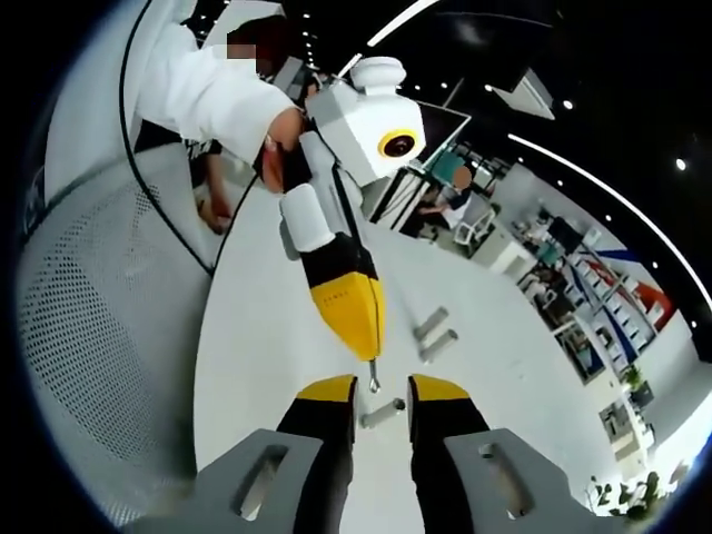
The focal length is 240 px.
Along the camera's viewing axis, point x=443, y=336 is 31cm out.
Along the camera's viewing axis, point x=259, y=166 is 16cm out.
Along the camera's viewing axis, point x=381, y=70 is 11cm out.
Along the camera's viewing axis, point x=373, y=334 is 12cm out.
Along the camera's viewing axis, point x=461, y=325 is 46cm out.
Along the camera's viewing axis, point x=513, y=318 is 66cm out.
